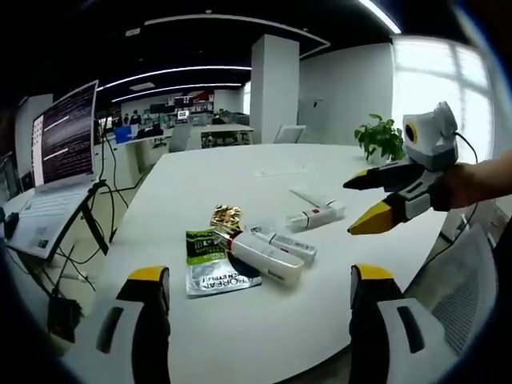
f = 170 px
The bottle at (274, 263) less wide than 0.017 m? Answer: No.
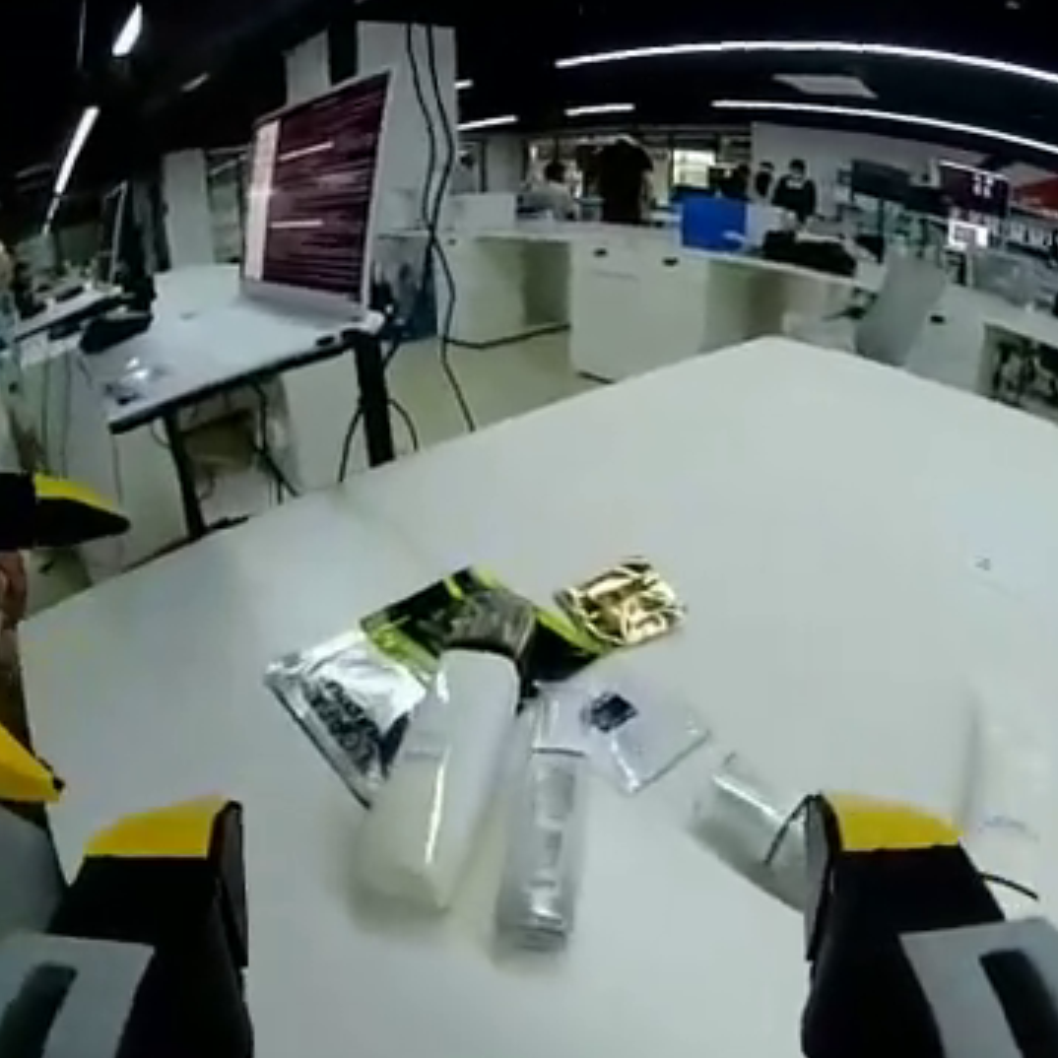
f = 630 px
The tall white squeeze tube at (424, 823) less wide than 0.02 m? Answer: No.
